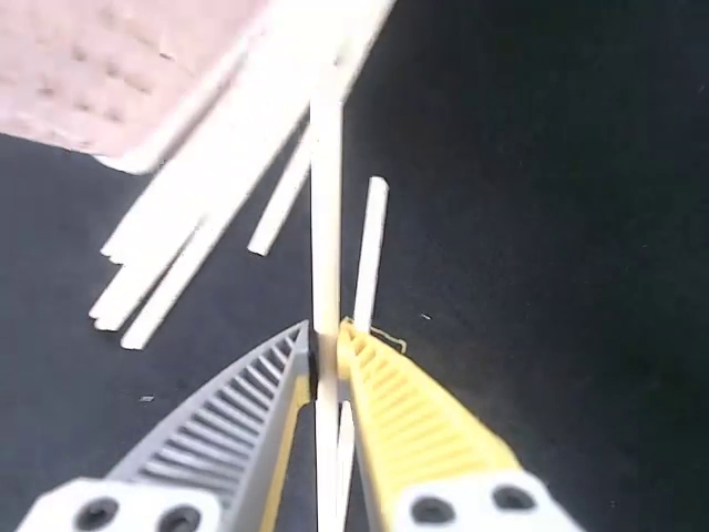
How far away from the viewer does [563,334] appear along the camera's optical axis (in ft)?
0.643

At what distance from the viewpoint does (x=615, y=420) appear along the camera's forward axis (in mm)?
193

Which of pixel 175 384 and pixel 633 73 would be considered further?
pixel 175 384

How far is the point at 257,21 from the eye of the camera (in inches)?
8.06

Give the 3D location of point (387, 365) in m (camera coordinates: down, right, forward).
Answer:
(0.024, 0.010, 0.116)

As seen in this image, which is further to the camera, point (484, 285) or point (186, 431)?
point (484, 285)

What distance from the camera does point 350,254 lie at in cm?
21.2

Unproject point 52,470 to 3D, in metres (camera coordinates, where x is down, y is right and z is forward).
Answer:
(0.102, -0.140, 0.244)

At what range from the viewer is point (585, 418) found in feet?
0.639

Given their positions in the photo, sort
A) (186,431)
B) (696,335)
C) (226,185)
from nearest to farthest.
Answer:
1. (186,431)
2. (696,335)
3. (226,185)

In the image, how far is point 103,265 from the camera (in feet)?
0.773

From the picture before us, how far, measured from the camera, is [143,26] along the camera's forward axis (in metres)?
0.161

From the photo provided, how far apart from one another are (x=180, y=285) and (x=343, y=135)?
0.099 m

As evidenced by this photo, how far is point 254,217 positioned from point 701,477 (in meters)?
0.202

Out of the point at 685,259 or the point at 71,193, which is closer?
the point at 685,259

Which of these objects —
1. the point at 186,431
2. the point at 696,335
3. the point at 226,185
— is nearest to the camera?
the point at 186,431

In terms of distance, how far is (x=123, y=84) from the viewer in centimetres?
17.4

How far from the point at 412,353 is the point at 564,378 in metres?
0.059

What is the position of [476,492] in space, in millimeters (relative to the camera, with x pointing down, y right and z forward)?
(34, 20, 75)

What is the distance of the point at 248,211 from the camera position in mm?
220

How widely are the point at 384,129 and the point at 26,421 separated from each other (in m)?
0.221

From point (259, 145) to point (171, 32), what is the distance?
5.8cm

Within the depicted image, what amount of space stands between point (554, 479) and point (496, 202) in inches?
4.35
